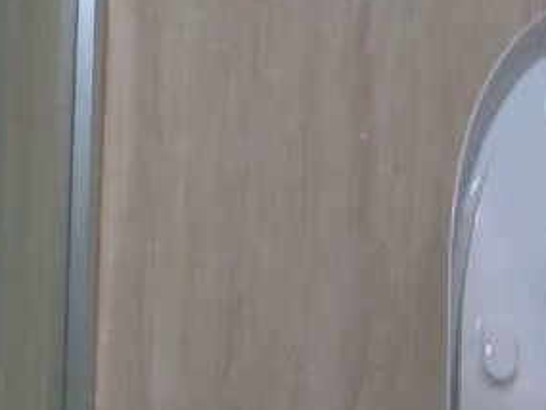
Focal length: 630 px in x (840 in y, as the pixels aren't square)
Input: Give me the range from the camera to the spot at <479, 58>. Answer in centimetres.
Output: 86.9 centimetres
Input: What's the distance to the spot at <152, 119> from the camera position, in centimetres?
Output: 85.5 centimetres
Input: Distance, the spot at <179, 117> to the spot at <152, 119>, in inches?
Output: 1.4 inches
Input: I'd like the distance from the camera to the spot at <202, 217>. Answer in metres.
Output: 0.843 metres
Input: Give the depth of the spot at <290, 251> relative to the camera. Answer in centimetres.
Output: 84.1 centimetres
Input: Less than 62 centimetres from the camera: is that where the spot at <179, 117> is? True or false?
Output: False
